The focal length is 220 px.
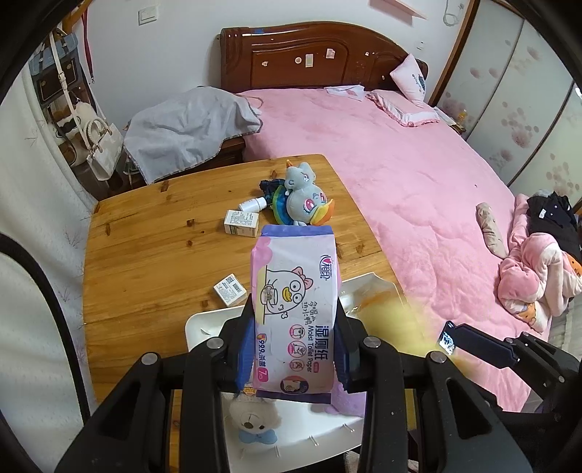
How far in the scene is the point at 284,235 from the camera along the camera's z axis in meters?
0.112

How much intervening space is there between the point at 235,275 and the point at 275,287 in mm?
276

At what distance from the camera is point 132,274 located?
335 mm

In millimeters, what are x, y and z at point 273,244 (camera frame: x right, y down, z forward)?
(-8, 1, 109)

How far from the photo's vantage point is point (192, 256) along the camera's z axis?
1.220ft

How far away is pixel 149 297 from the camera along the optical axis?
12.65 inches

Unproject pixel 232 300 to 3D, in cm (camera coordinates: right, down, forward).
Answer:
(-8.3, 8.6, 31.2)

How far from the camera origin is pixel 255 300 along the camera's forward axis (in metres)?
0.100

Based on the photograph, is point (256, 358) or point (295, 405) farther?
point (295, 405)

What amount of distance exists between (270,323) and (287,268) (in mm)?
27

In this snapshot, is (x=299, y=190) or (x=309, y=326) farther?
(x=299, y=190)

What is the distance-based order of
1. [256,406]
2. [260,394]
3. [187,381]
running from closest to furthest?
[187,381] < [260,394] < [256,406]

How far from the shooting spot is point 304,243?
0.107 meters

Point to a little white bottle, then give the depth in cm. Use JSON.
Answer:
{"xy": [253, 204], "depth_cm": 40.9}

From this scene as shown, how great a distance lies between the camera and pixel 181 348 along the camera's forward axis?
29.0cm

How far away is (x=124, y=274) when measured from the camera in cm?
33.1

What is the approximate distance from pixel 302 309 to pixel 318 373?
32 millimetres

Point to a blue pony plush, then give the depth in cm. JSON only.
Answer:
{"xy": [306, 200], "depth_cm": 37.5}

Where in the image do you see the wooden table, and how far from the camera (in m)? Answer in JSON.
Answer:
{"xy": [145, 236], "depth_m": 0.375}

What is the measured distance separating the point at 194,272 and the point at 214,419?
1.128ft

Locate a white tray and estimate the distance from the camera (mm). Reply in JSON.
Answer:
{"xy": [196, 324], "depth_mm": 297}
